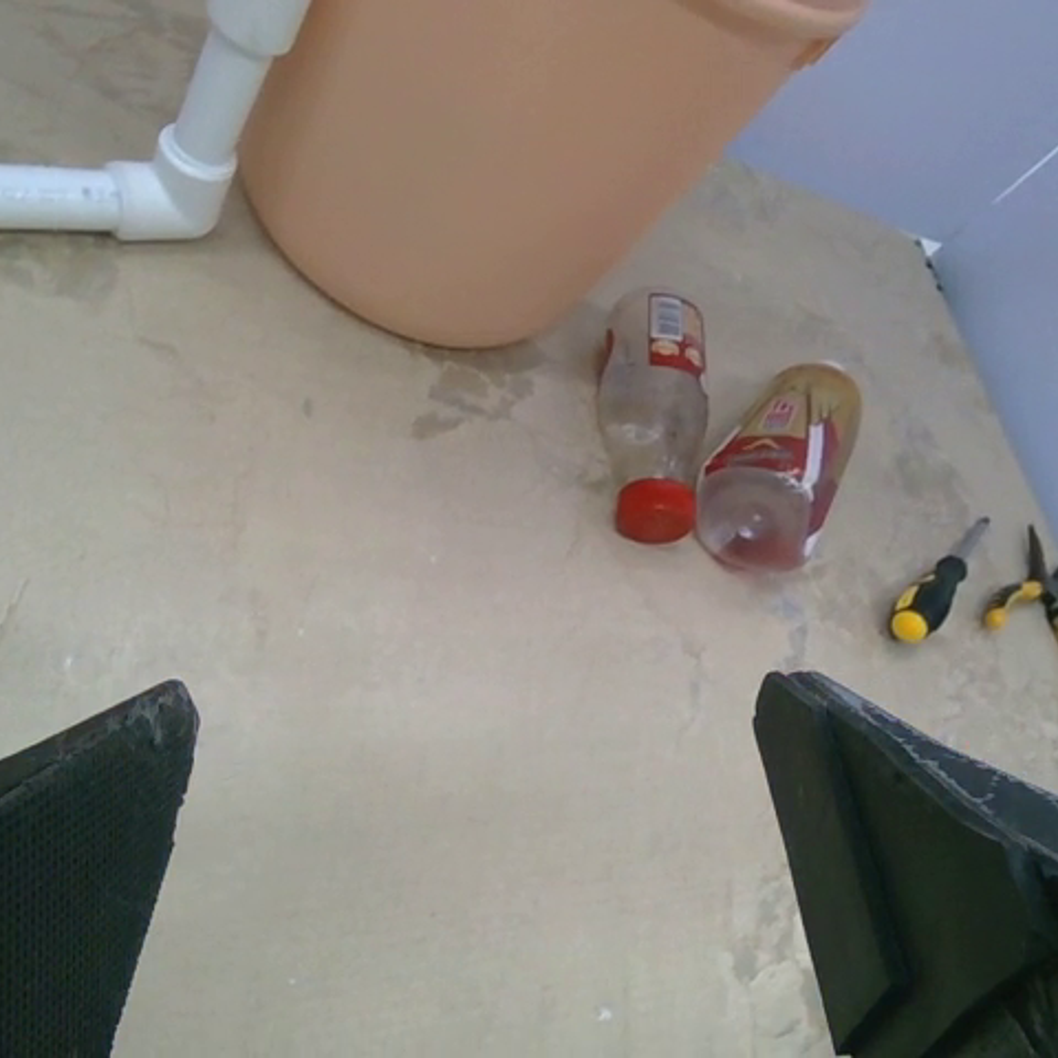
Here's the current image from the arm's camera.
### To hide the yellow-and-black screwdriver at <922, 607>, which half of the photo should you cover, the left or right?
a) right b) left
a)

### To tow the red cap at <655, 512> farther from the yellow-and-black screwdriver at <922, 607>, which way should the robot drag it, right or left?
a) right b) left
b)

### Reading the picture as a north-up map, is the bottle at <655, 408> further south than the yellow-and-black screwdriver at <922, 607>?
a) yes b) no
b)

### If the items were numbered upward starting from the bottom of the picture, which of the bottle at <655, 408> or the yellow-and-black screwdriver at <922, 607> gets the smaller number?
a) the yellow-and-black screwdriver b) the bottle
a)

